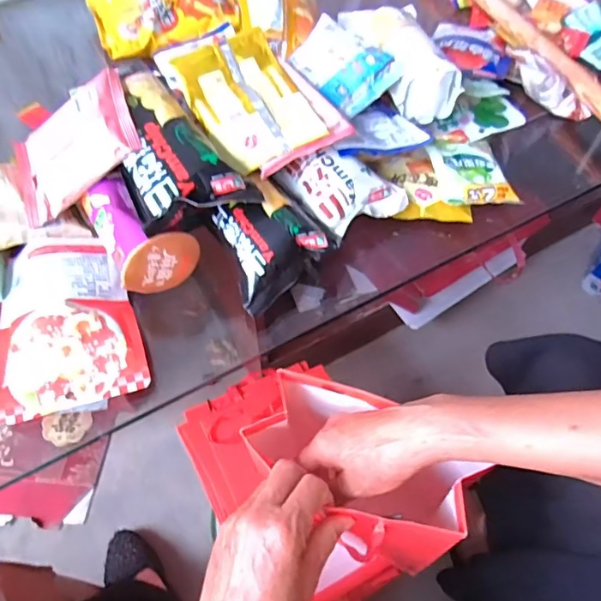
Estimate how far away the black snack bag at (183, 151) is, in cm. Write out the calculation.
Edges: (137, 70), (194, 227)
Physical size ≈ 15.8 cm
Size in the image = √((194 − 137)² + (227 − 70)²) = 167 px
Focal length ≈ 490 px
Distance from the camera = focal length × physical size / size in the image = 490 × 15.8 / 167 = 46.4 cm
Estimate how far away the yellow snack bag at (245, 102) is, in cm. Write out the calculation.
Edges: (204, 39), (287, 156)
Physical size ≈ 14.4 cm
Size in the image = √((287 − 204)² + (156 − 39)²) = 143 px
Distance from the camera = focal length × physical size / size in the image = 490 × 14.4 / 143 = 49.3 cm
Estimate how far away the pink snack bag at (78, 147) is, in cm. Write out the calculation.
Edges: (115, 69), (33, 226)
Physical size ≈ 16.9 cm
Size in the image = √((115 − 33)² + (226 − 69)²) = 177 px
Distance from the camera = focal length × physical size / size in the image = 490 × 16.9 / 177 = 46.8 cm
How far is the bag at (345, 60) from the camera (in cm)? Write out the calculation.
Edges: (310, 33), (382, 95)
Physical size ≈ 10.4 cm
Size in the image = √((382 − 310)² + (95 − 33)²) = 95 px
Distance from the camera = focal length × physical size / size in the image = 490 × 10.4 / 95 = 53.6 cm
